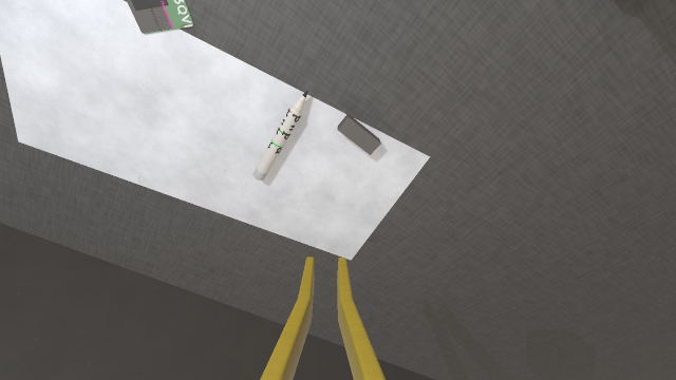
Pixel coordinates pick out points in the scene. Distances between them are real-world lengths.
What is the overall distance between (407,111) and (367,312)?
40.1 cm

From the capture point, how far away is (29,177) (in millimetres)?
334

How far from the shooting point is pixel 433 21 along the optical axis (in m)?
0.237

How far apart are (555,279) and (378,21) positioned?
1.679 ft

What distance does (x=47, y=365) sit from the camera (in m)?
0.396

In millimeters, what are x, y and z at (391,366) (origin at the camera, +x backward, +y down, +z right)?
(-778, 557, 168)

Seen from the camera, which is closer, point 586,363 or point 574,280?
point 574,280

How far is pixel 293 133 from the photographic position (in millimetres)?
298

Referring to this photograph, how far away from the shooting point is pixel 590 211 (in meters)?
0.357

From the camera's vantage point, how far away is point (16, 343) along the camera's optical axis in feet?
1.292

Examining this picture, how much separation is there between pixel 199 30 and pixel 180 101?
0.080 m

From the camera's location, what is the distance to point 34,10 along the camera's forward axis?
0.235m

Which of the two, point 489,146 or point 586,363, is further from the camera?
point 586,363

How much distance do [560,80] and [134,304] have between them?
79.3cm

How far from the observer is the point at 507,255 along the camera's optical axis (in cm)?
40.7

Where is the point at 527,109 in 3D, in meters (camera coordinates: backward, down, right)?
(-0.281, -0.092, 0.216)

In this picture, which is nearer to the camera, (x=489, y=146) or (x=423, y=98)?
(x=423, y=98)
